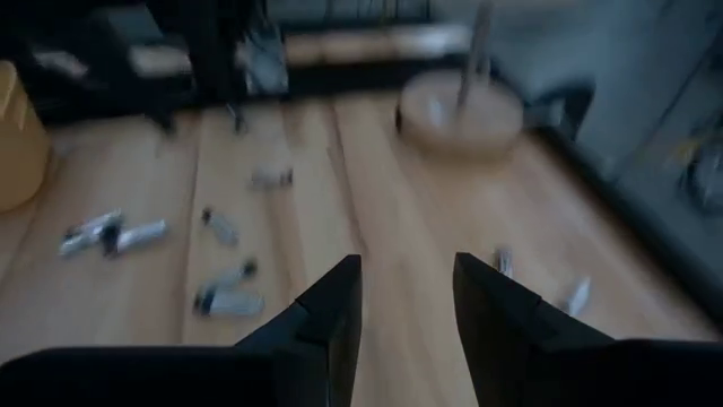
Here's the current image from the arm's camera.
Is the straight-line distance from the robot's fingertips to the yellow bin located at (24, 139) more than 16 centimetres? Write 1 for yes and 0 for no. 1
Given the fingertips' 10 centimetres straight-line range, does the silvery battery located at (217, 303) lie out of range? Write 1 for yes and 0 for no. 1
